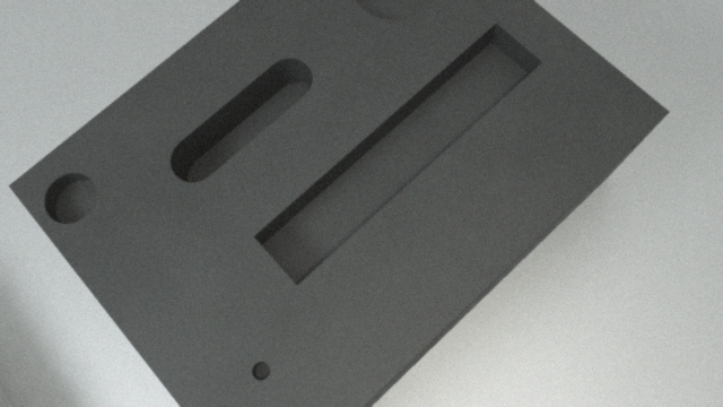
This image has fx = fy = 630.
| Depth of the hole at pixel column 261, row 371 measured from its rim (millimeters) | 6 |
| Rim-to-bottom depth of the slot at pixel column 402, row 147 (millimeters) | 14 |
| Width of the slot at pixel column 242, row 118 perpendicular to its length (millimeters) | 19 |
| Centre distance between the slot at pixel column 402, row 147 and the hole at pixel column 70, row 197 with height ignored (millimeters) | 126 |
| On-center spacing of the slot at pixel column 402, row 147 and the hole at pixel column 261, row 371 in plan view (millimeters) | 94 |
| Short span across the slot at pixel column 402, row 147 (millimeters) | 24 |
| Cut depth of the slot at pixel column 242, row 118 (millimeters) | 20 |
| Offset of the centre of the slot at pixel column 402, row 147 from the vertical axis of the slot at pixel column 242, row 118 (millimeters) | 62 |
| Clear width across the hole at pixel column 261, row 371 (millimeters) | 6 |
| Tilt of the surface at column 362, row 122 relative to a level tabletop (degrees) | 0 |
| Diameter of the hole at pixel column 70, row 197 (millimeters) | 20 |
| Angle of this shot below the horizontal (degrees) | 73 |
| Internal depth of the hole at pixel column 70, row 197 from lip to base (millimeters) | 8 |
